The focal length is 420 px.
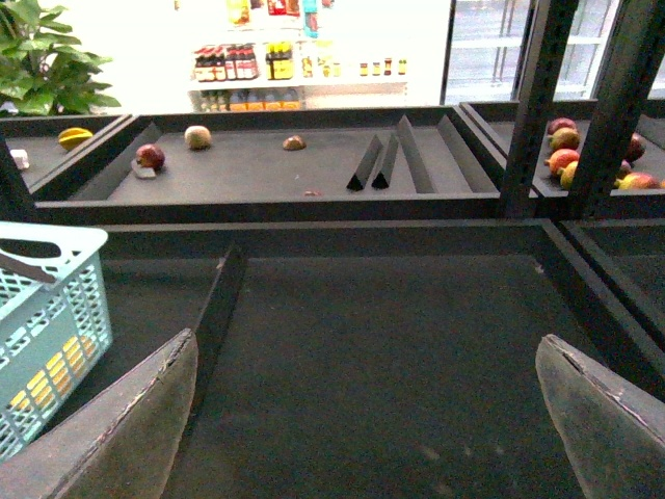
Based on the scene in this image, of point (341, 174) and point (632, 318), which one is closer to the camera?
point (632, 318)

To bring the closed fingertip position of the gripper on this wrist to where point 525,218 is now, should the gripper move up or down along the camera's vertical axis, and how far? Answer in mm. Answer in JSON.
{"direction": "up", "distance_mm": 94}

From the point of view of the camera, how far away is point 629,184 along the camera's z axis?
95.7 cm

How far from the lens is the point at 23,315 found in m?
0.435

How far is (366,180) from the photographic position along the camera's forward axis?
1109 millimetres

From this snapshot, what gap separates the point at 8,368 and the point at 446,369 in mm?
532

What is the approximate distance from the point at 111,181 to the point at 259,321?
0.755m

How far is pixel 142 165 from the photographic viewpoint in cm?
121.8

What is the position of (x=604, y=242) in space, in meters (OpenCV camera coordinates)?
(0.531, -0.023, 0.802)

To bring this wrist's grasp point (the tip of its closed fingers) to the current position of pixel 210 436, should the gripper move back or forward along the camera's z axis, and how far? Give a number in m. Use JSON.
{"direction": "forward", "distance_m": 0.409}

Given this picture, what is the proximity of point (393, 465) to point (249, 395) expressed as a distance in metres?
0.208

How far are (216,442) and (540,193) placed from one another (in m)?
0.777

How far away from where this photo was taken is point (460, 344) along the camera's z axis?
625 millimetres

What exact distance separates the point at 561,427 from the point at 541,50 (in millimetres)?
752

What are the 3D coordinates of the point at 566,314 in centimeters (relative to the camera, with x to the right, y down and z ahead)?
(38.4, 9.8, 67.3)

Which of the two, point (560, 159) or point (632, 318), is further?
point (560, 159)

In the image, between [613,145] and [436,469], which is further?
[613,145]

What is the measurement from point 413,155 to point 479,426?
0.881 metres

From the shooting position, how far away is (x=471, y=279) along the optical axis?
2.490 feet

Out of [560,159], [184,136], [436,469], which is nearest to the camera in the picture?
[436,469]

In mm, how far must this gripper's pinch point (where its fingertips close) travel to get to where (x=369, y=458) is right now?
441

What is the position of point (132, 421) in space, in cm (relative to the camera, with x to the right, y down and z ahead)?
(-3.5, 2.9, 7.1)

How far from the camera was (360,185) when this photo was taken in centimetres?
107.9

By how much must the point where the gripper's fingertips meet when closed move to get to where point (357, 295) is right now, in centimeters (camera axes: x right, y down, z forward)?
(3.7, 5.0, 62.9)

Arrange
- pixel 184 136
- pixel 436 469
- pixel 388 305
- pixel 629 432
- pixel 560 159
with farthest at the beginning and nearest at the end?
pixel 184 136 > pixel 560 159 > pixel 388 305 > pixel 436 469 > pixel 629 432

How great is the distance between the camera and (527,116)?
73.7 cm

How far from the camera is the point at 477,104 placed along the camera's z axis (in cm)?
146.4
